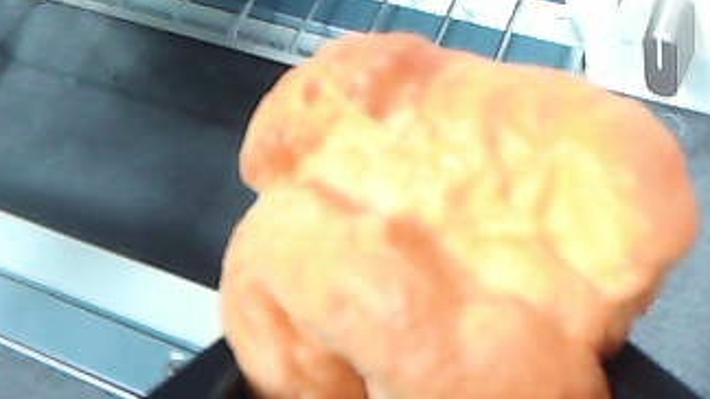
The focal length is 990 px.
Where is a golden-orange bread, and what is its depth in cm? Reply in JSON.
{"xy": [452, 229], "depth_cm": 10.2}
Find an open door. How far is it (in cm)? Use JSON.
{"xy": [27, 253], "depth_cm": 35.4}
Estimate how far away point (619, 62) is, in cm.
33.2
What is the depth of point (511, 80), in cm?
11.3
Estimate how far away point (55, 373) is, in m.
0.363
